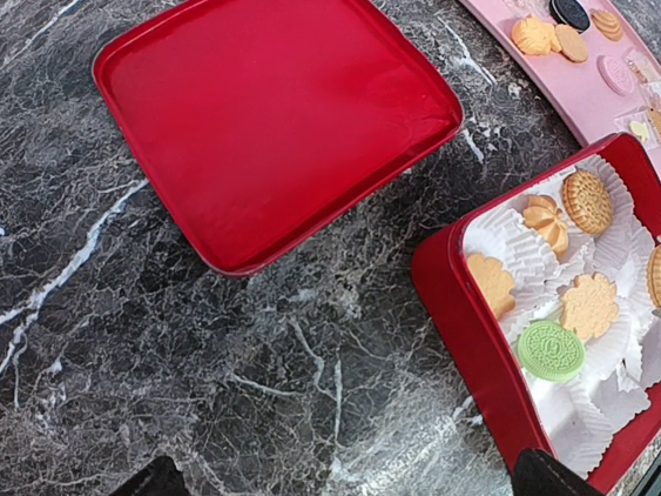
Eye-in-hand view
[request] If a visual-servo error is the red lid's pixel position minus the black cookie near (567, 9)'s, does the x part of that error point right or left?
[reply] Left
[request] Putting the black cookie near (567, 9) into the spot the red lid currently occupies means moving it which way in the image, left or right?
[reply] Left
[request] Is the green cookie near (548, 350) neither right of the centre nor in the exact middle of the photo?
[reply] No
